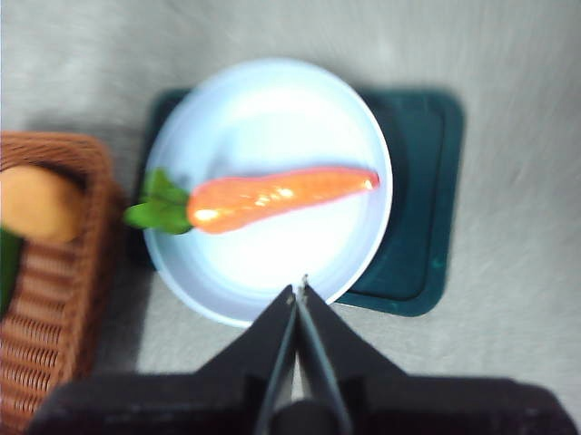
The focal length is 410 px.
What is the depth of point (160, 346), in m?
0.346
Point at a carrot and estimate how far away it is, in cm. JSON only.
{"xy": [273, 196], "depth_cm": 28.7}
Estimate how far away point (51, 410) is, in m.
0.053
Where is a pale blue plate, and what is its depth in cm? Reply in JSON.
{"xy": [273, 101], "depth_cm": 32.0}
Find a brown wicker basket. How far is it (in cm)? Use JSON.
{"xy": [45, 300], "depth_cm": 37.0}
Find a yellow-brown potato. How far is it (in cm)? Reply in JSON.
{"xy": [36, 204], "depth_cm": 31.7}
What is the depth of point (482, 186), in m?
0.280
